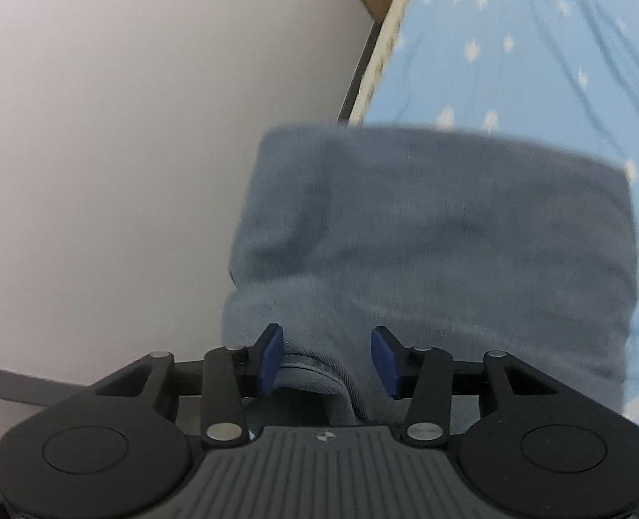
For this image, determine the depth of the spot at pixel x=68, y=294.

Approximately 21.9 in.

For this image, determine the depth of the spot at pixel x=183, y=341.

Approximately 32.3 in.

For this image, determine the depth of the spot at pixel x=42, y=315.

Approximately 20.0 in.

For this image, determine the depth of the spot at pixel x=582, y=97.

Approximately 10.4 in.

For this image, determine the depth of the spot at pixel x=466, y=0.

Approximately 15.2 in.

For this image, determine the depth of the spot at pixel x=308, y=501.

Approximately 1.7 in.

